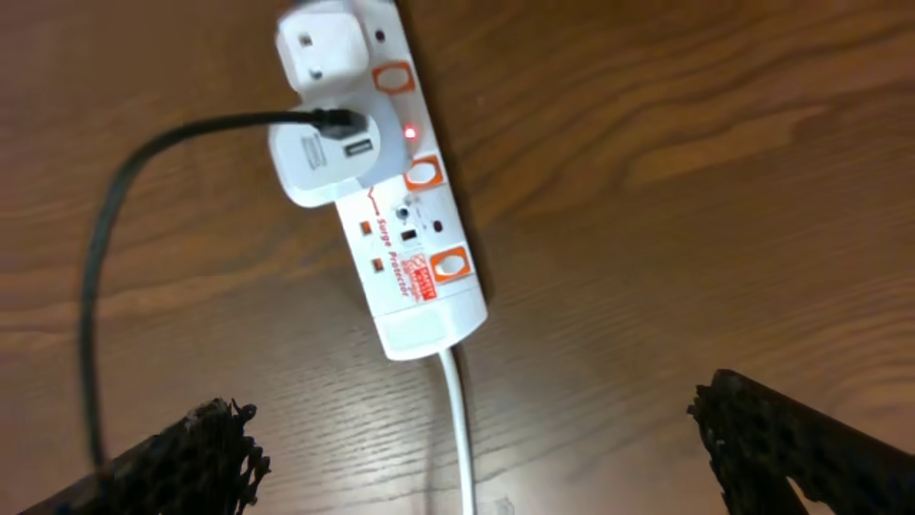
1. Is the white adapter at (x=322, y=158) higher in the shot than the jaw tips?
Yes
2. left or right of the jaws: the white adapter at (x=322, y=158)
Left
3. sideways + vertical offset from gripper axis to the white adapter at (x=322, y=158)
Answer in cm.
6.5 centimetres left / 2.0 centimetres up
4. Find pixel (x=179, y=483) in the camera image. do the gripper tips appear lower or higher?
Higher
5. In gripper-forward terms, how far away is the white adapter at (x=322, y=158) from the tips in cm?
15.4 centimetres
